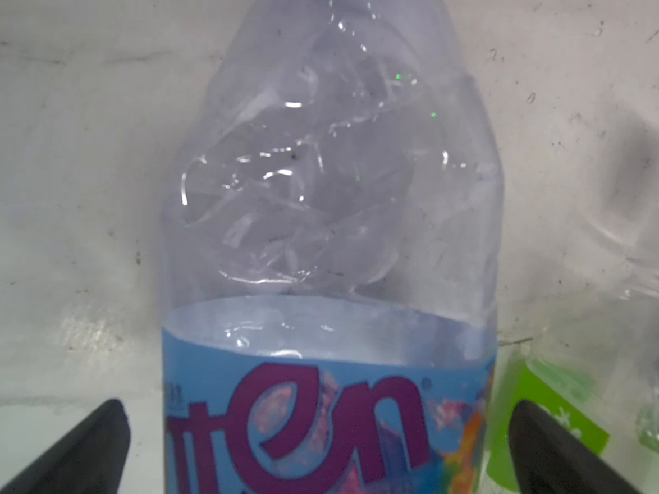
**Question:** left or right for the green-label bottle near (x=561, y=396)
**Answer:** right

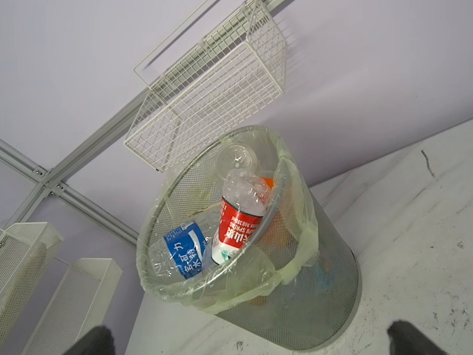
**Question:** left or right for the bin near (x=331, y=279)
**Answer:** right

